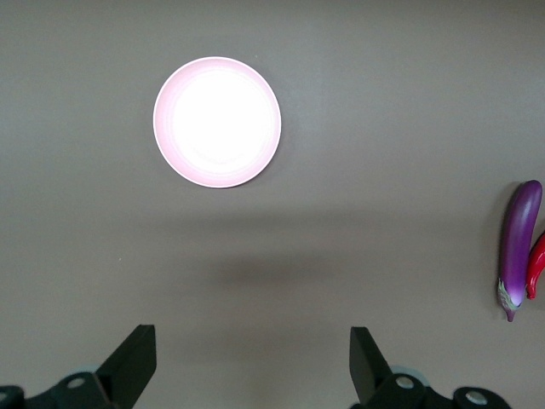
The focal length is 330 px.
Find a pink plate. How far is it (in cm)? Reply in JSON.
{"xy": [217, 122], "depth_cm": 52.5}
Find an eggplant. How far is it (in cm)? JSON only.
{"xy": [519, 247], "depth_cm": 54.5}
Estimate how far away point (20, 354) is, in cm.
59.2
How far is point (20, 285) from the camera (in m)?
0.570
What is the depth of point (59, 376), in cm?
60.0
